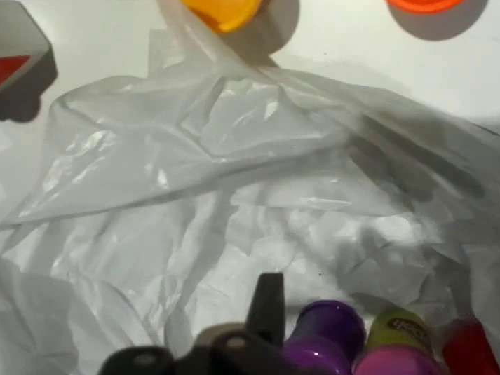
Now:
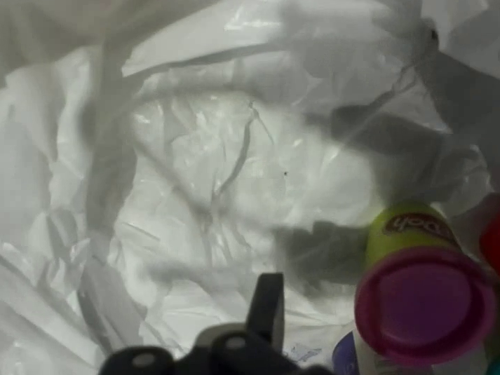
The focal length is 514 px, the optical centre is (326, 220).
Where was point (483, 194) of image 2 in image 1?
[451, 318]
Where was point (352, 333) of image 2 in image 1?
out of view
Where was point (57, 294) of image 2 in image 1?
[153, 327]
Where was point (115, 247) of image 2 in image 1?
[192, 301]
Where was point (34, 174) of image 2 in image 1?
[164, 252]
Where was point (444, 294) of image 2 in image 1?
out of view
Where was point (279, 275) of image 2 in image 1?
on the gripper
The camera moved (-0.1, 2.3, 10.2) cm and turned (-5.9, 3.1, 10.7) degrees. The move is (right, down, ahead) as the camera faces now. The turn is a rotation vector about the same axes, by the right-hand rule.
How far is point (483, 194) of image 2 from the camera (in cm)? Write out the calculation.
In image 1: (451, 318)
Lens distortion: small
Without the rotation = (451, 318) rotated by (5.9, -3.1, -10.7) degrees = (431, 242)
Disparity in x = 431 - 483 = -52 px
Pixels from centre = 431 - 326 = 105 px
Depth = (focal length * move right - pixels from centre * move ahead) / disparity = (514 * (-0.1) - 105 * 10.2) / (-52) = (-51.4 - 1071) / (-52) = -1122.4 / (-52) = 21.6 cm
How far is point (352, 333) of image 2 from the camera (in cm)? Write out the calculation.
In image 1: out of view, so can't triangulate
Depth ~ 24.3 cm
